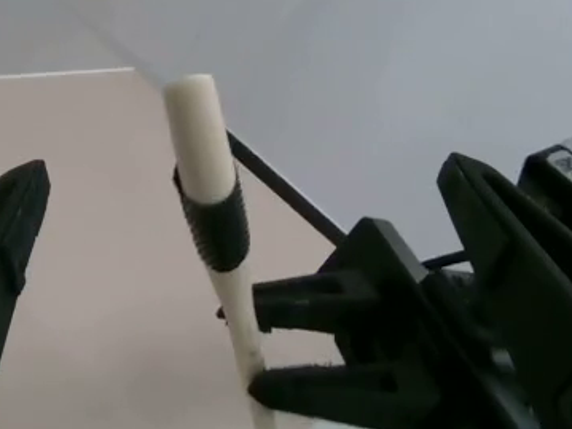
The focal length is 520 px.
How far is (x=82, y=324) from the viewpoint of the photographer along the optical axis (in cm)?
43.9

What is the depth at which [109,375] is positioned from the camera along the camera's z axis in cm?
42.1

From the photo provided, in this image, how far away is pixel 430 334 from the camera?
205 millimetres

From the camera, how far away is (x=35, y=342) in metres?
0.400

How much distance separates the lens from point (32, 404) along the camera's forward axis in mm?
360

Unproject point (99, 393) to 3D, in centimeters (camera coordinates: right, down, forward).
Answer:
(-15.0, 14.4, 40.3)

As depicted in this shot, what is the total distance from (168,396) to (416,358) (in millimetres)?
299

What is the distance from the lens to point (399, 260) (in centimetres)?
22.6

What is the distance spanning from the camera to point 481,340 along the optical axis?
0.632 ft

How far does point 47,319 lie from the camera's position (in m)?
0.421

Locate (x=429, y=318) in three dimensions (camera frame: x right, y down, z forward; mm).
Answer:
(53, 39, 206)

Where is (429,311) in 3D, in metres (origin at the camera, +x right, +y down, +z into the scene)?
(0.053, 0.037, 0.207)

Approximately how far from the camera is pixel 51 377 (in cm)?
38.7
